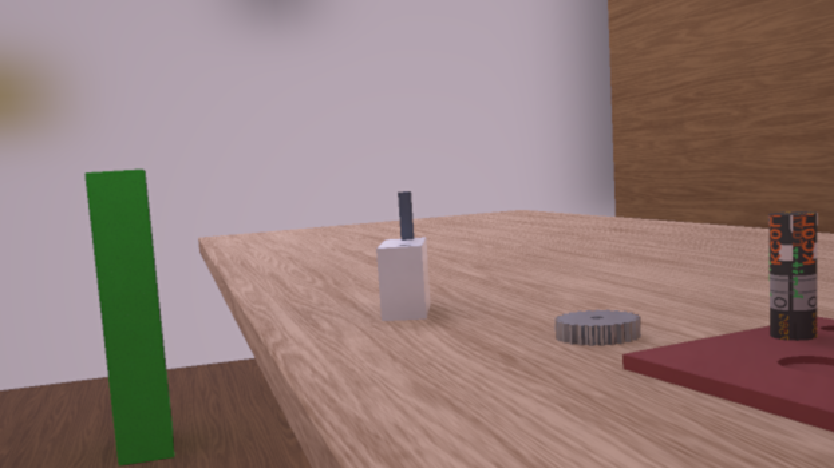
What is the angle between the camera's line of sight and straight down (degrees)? 85
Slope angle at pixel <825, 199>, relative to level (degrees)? 90
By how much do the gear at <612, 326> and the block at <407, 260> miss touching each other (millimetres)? 112
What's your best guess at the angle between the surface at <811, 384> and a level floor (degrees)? 0
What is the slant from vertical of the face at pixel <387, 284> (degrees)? 0
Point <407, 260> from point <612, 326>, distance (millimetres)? 167
